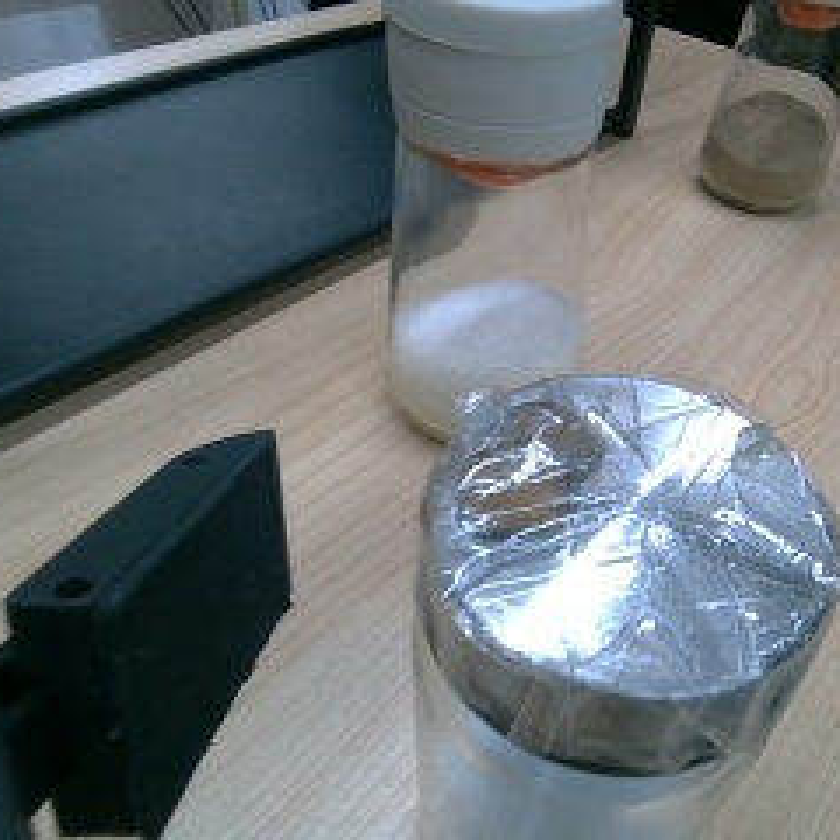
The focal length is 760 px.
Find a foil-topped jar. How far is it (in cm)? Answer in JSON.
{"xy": [631, 586], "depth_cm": 9.0}
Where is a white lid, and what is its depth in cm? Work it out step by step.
Position in the image: (502, 64)
Edge pixels: (393, 82), (614, 82)
Span in pixels = 614 - 393 = 221 px
Real span ≈ 5.2 cm
Depth = focal length · real span / span in pixels = 760 · 5.2 / 221 = 17.9 cm
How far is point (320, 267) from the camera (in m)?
0.31
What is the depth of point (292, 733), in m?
0.18
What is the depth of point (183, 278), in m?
0.29
